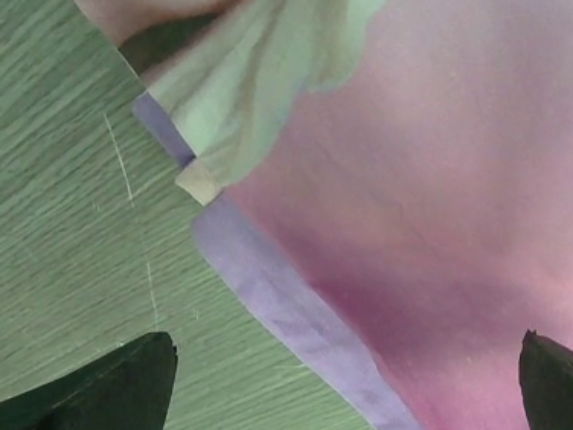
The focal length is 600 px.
- In the actual world, the point at x=337, y=51 is how far from the point at x=361, y=19? Answer in m.
- 0.008 m
- I'd like the distance from the camera to the point at x=273, y=270.
A: 0.088 m
B: 0.175 m
C: 0.347 m
- B
- Using depth, how far is the point at x=505, y=72 from the point at x=273, y=270?
A: 0.061 m
B: 0.031 m
C: 0.043 m
D: 0.085 m
- D
- The point at x=337, y=51 vs the point at x=204, y=232, which is nearer the lens?
A: the point at x=204, y=232
B: the point at x=337, y=51
- B
- Tell me the distance between the camera and the point at x=505, y=72.
A: 0.123 m
B: 0.223 m
- A
- I'd like the distance from the camera to the point at x=23, y=302.
A: 0.071 m
B: 0.231 m
C: 0.040 m
D: 0.128 m
- B
- Straight-line distance, the point at x=204, y=232 to the point at x=6, y=156?
A: 0.070 m
B: 0.099 m
- A
- Looking at this photo, what's the depth of the point at x=6, y=156?
A: 0.197 m
B: 0.396 m
- A
